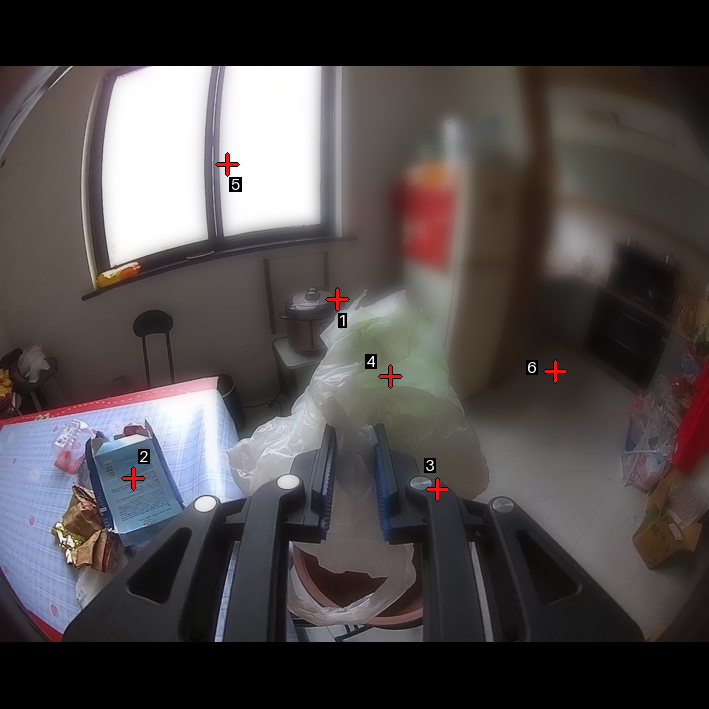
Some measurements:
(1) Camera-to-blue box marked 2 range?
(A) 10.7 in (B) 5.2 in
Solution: A
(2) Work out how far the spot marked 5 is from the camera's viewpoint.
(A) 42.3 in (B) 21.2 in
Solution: A
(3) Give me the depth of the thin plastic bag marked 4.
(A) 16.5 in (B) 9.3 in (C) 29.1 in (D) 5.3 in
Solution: D
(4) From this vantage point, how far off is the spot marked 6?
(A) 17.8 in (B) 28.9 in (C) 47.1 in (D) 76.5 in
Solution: D
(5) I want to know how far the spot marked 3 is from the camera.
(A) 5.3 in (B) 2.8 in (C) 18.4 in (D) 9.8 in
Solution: B
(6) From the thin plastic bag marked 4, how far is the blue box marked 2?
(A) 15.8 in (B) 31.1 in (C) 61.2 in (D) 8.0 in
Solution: A
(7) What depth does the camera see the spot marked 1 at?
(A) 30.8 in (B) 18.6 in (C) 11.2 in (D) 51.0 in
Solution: D
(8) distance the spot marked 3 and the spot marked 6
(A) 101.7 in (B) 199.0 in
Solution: A
